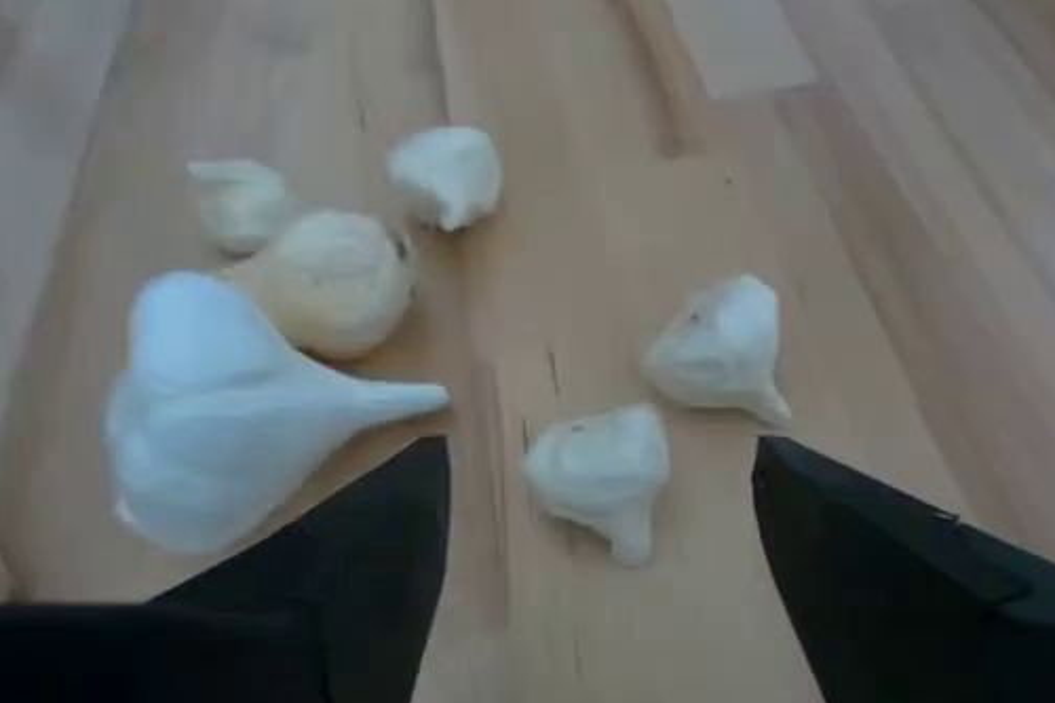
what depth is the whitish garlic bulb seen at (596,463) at 0.152 m
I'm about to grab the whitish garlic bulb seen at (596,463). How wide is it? 0.028 m
